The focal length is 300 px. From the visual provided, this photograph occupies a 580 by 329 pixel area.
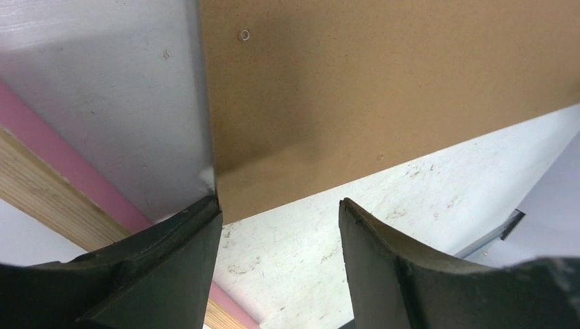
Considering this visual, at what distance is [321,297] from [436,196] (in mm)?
163

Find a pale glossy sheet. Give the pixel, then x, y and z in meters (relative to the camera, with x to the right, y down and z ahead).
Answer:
[102,82], at (-0.058, -0.027, 0.092)

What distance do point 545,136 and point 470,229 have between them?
182 millimetres

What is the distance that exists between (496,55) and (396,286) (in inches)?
7.52

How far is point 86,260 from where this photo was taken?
7.0 centimetres

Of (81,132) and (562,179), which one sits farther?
(562,179)

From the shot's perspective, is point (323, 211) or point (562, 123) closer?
point (323, 211)

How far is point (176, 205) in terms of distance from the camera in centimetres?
13.9

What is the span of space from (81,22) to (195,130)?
50 mm

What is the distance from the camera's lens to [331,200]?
0.674 feet

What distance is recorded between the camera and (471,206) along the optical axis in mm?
389

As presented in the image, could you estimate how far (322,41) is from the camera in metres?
0.12

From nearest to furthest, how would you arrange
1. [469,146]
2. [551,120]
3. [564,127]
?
[469,146]
[551,120]
[564,127]

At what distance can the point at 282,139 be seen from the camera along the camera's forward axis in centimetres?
14.5

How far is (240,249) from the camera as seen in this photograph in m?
0.19

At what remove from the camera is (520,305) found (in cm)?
3.5

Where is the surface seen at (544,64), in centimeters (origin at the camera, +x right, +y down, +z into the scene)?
(19.8, -8.0, 22.6)

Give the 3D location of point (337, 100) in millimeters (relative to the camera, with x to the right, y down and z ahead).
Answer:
(24, -33, 146)
